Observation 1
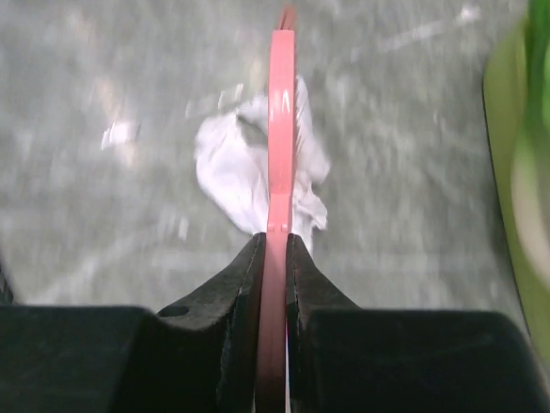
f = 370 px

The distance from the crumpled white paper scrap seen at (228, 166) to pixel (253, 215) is 42 mm.
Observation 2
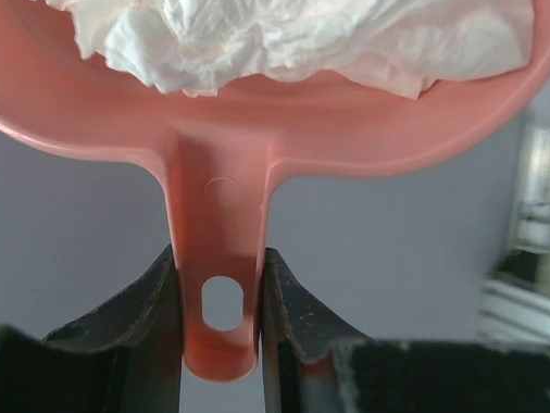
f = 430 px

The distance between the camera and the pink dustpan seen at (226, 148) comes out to 104 mm.
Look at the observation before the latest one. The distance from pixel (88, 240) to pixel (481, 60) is 355 mm.
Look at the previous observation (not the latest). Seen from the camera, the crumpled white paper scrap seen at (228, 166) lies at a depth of 284 mm.
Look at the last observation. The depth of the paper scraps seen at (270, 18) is 106 mm.
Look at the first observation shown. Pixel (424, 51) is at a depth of 300 mm.
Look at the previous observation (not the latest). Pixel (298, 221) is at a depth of 290 mm.
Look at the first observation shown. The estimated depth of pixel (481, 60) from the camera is 305 mm.
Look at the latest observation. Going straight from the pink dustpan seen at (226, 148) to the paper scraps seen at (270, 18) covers 35 mm.
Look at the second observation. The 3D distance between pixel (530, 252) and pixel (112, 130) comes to 481 mm.
